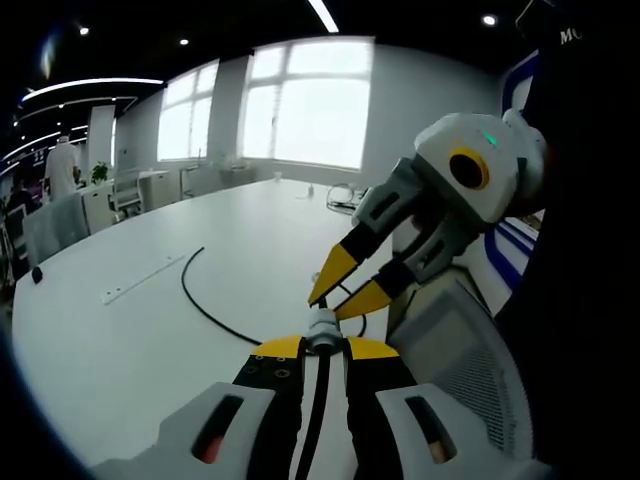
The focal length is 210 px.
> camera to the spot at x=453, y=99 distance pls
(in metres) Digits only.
1.576
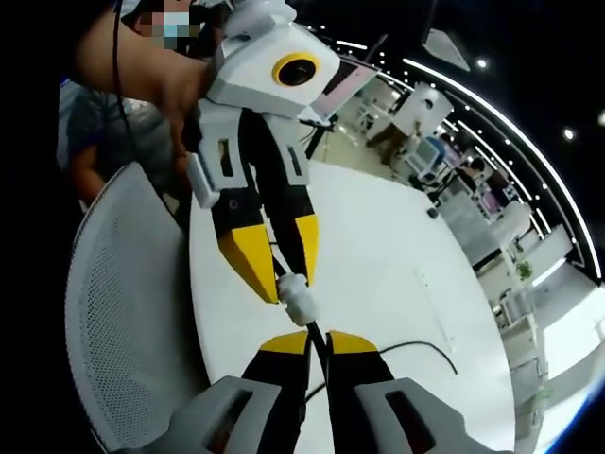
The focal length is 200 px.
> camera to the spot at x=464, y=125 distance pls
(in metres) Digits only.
3.918
